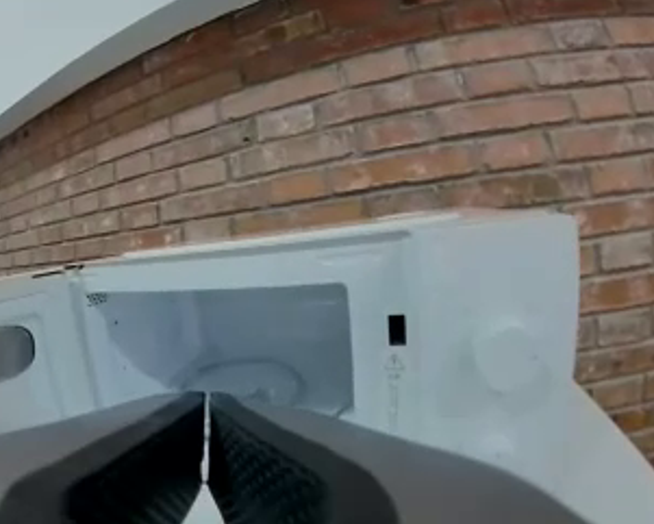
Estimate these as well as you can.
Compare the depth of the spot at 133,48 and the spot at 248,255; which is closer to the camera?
The spot at 248,255

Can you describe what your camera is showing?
A white microwave with its door open stands in front of a brick wall, with the gripper's dark fingers in the foreground.

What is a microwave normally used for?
Heating or cooking food.

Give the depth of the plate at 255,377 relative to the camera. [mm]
About 482 mm

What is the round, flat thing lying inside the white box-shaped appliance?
It is the microwave's turntable plate.

